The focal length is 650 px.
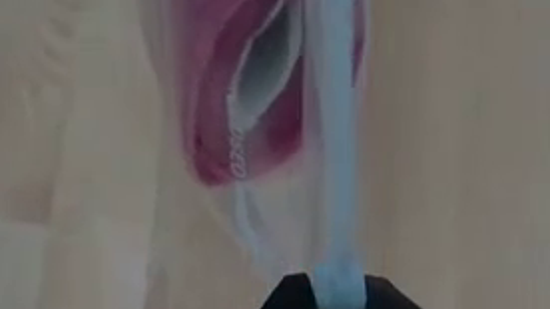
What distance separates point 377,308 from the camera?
0.091m

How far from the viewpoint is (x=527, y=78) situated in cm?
29.3

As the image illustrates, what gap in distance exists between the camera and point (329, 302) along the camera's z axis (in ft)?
0.315

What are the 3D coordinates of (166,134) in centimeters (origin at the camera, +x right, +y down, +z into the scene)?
(-4.6, -0.8, 27.9)

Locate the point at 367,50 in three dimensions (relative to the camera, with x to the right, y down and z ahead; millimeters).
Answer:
(41, -46, 293)

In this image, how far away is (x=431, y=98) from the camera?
0.289 metres

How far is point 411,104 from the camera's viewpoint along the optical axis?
0.287 m

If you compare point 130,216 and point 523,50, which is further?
point 523,50

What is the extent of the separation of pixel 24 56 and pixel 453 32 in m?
0.191

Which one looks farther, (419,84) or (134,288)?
(419,84)

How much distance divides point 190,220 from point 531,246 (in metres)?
0.145

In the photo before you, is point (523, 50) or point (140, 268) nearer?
point (140, 268)

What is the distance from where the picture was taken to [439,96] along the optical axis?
28.9cm

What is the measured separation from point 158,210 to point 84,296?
0.046 m

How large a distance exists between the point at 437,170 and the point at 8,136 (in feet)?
0.604

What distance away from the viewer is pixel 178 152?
0.909 ft

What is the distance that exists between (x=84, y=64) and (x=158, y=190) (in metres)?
0.065

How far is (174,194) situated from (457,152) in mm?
124

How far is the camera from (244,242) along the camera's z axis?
0.269 meters

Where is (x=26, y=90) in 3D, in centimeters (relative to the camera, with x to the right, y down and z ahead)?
(-10.7, -2.7, 28.0)

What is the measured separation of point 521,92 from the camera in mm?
292
